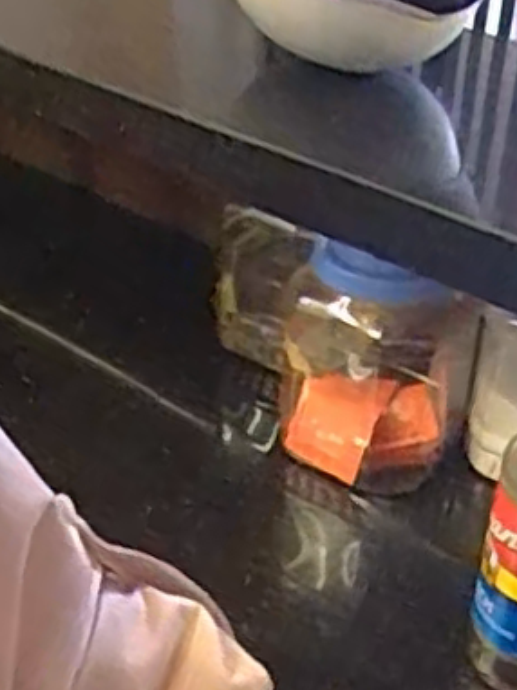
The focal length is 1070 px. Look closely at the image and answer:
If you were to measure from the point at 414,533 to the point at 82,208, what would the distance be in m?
0.48

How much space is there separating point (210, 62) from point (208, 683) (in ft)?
3.63

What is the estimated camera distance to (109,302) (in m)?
1.10

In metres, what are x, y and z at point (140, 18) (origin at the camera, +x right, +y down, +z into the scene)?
(-0.153, -0.422, 1.393)

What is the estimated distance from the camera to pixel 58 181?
1.11 meters

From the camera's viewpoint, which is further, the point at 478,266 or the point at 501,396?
the point at 501,396

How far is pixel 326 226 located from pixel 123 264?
1.299ft

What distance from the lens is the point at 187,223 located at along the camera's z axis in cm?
105.0

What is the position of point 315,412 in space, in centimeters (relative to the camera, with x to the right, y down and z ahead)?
(4.9, 5.8, 91.6)

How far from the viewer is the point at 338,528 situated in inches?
36.70

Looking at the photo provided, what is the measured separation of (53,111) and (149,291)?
250mm

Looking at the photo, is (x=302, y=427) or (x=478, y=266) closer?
(x=478, y=266)

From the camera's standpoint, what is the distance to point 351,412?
90.6cm

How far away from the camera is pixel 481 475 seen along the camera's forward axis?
0.93 meters

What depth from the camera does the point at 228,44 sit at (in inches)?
52.45

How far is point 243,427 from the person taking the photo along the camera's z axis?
106.0 cm

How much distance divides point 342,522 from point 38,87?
44.5 centimetres

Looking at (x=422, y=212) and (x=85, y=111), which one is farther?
(x=85, y=111)

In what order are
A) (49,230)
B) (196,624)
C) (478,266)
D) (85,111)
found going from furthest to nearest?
1. (49,230)
2. (85,111)
3. (478,266)
4. (196,624)

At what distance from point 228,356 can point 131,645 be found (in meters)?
0.68

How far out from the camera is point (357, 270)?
0.82m

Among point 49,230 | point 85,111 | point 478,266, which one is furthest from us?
point 49,230

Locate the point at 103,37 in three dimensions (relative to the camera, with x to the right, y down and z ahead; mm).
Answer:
(-205, -411, 1437)
